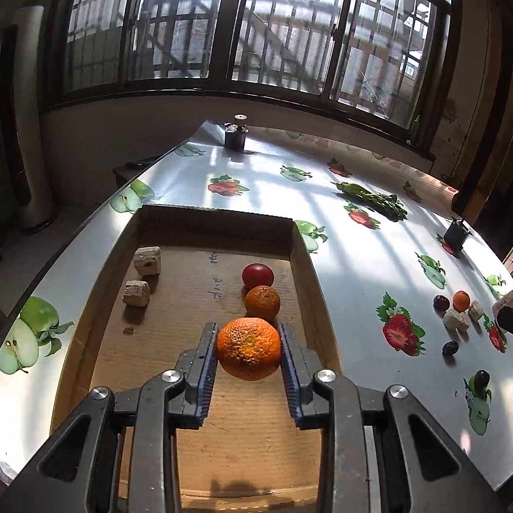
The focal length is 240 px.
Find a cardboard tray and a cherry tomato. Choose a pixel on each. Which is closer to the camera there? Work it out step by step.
Cardboard tray: at (248, 458), depth ~ 13.6 cm
Cherry tomato: at (255, 275), depth ~ 23.9 cm
Compare the depths: 13.6 < 23.9
Closer: cardboard tray
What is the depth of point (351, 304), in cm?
26.4
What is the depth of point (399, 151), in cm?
109.9
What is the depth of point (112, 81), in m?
1.052
